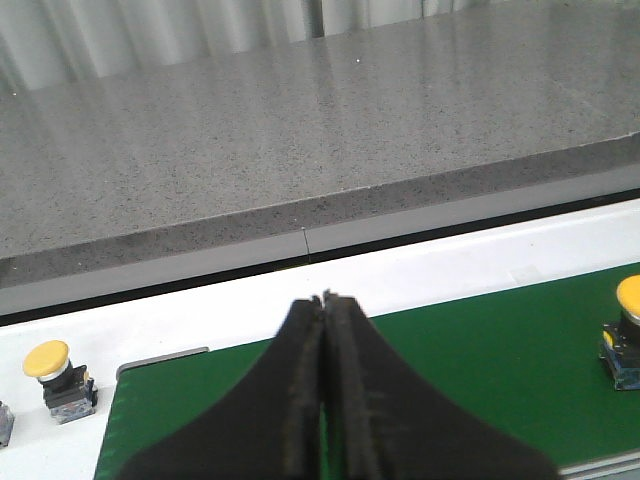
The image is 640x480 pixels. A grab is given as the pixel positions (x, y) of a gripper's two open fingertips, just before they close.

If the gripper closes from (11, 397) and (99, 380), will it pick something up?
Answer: Yes

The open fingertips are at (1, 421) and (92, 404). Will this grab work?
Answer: No

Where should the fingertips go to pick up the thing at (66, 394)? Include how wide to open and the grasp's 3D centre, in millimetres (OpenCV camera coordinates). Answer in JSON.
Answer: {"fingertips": [[26, 400], [90, 356]], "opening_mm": 61, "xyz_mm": [-240, 147, 454]}

